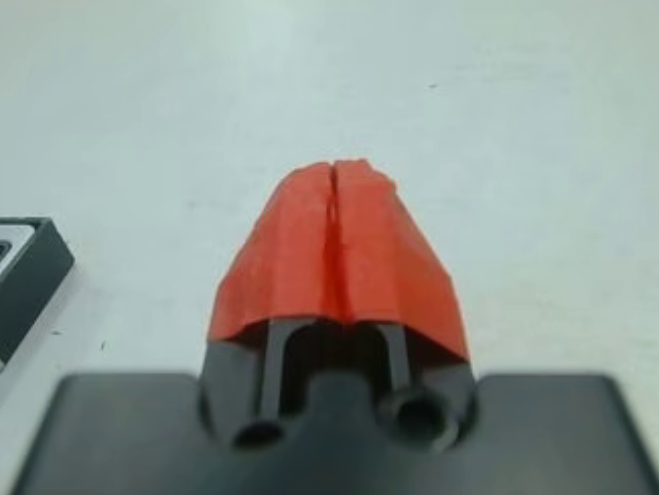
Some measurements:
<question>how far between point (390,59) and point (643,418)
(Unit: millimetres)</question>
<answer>About 220 millimetres.</answer>
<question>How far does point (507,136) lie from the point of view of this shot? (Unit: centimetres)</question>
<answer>Around 23.8 centimetres.</answer>
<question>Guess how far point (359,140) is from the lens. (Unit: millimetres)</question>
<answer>Estimated at 252 millimetres.</answer>
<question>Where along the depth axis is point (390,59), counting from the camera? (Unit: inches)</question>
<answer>It's roughly 12.1 inches from the lens.</answer>
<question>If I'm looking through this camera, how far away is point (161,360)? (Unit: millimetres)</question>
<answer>About 177 millimetres from the camera.</answer>
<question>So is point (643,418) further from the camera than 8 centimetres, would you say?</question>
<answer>Yep</answer>
